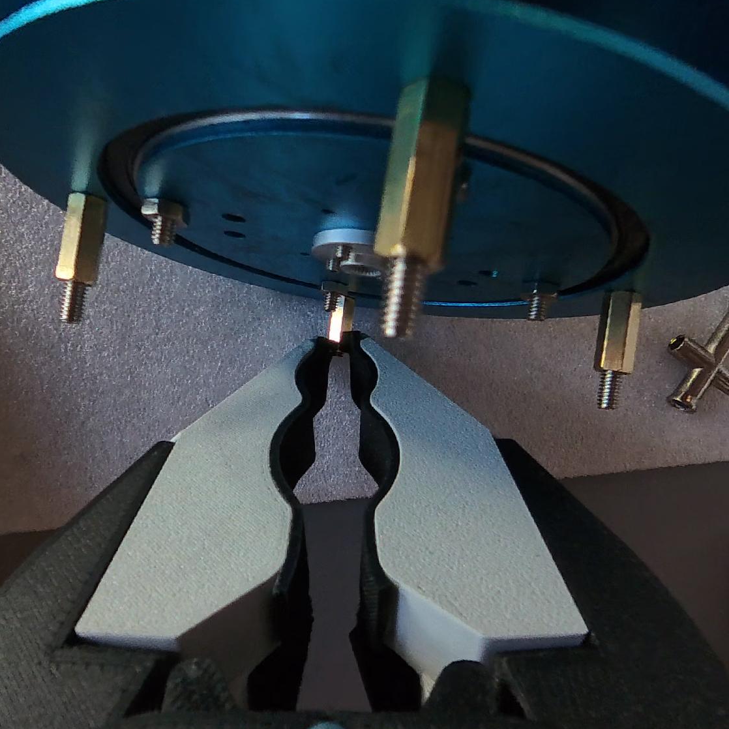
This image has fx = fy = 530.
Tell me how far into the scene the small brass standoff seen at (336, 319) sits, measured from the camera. 137 millimeters
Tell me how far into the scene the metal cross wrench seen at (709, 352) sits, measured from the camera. 177 millimeters
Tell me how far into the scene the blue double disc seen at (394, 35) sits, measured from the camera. 44 millimeters
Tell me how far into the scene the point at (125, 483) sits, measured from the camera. 84 millimeters
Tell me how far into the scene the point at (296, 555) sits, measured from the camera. 74 millimeters
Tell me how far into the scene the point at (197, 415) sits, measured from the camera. 148 millimeters
